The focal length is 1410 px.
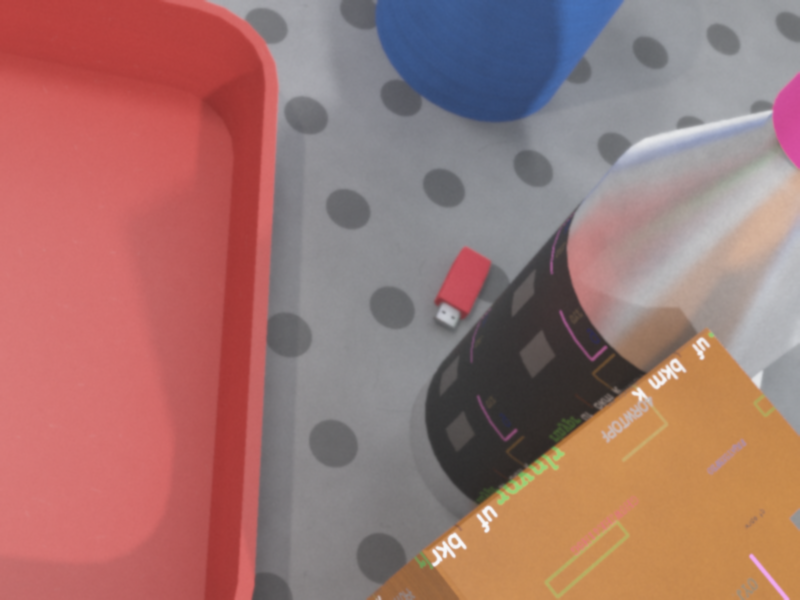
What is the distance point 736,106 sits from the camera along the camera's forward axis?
0.581 m

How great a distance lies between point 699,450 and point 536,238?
21.7cm

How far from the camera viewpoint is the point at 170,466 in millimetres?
425

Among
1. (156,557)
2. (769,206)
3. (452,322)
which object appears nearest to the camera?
(769,206)

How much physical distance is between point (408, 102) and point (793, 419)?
183 mm

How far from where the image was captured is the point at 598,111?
0.554m

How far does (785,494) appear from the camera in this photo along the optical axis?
308 mm

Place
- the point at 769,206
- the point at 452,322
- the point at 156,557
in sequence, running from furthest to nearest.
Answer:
the point at 452,322, the point at 156,557, the point at 769,206

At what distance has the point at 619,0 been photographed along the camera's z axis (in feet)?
1.595

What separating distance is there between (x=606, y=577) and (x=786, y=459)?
2.22 inches

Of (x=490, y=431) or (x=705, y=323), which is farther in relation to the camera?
(x=490, y=431)

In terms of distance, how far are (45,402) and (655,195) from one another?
19.5 cm

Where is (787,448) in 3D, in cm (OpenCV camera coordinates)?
(8.6, 3.3, 31.4)

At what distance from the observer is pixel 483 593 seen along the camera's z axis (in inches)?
10.76

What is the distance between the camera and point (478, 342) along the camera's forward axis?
0.414 meters

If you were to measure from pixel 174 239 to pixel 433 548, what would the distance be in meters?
0.214

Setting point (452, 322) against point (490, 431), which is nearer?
point (490, 431)

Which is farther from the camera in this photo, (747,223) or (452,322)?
(452,322)

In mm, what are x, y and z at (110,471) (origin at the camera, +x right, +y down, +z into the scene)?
(-86, 51, 418)

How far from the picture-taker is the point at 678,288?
33.2 cm

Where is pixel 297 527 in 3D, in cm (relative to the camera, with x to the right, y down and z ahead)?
(-3.1, 7.0, 43.3)

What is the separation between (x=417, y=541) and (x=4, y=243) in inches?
6.27

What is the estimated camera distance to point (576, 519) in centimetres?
28.8
